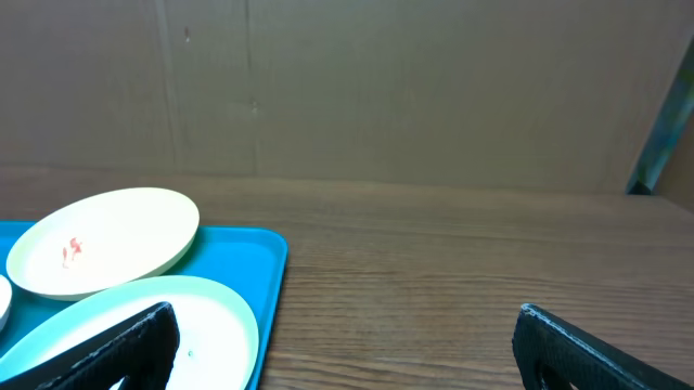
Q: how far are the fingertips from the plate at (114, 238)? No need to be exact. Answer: Approximately 44 centimeters.
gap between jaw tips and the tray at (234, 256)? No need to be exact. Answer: Approximately 35 centimeters.
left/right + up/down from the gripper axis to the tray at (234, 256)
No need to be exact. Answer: 13 centimeters to the left and 17 centimeters down.
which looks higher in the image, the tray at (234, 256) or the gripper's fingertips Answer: The tray at (234, 256).
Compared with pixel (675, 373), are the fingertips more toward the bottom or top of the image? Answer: Top.
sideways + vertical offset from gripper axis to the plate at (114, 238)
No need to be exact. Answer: 29 centimeters to the left and 16 centimeters down.
